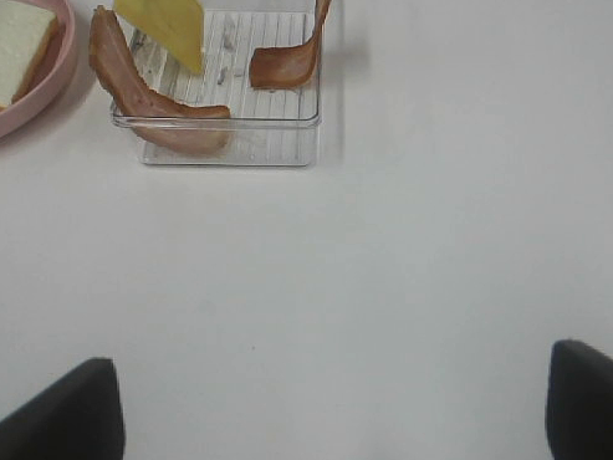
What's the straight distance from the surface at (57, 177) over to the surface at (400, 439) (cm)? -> The segment joining the surface at (57, 177) and the surface at (400, 439) has a length of 28.1 centimetres.
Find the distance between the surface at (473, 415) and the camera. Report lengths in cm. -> The camera is separated from the surface at (473, 415) by 32.9 centimetres.
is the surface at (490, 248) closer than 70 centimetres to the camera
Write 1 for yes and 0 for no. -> 1
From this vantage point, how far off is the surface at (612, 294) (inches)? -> The camera sees the surface at (612, 294) at a depth of 14.5 inches.
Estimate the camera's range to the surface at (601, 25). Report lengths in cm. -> Relative to the camera, the surface at (601, 25) sits at a depth of 50.8 centimetres.
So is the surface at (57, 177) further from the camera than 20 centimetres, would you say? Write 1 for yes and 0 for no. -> 1
